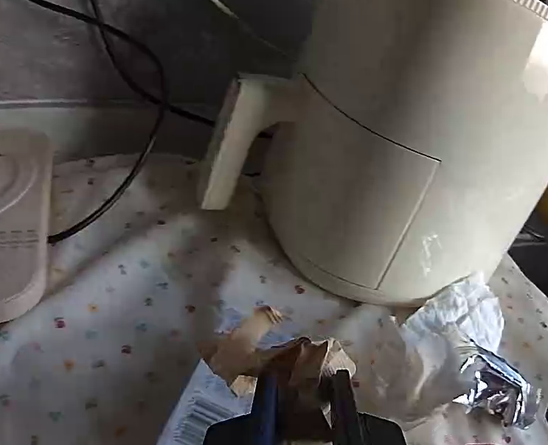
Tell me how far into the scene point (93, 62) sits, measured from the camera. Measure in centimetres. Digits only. 38.9
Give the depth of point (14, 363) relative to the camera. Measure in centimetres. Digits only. 21.9
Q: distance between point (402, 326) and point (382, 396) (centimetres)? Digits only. 5.7
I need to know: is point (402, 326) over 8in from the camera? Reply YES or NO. YES
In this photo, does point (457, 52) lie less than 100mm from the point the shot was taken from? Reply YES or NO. NO
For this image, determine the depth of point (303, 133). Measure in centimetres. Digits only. 32.4
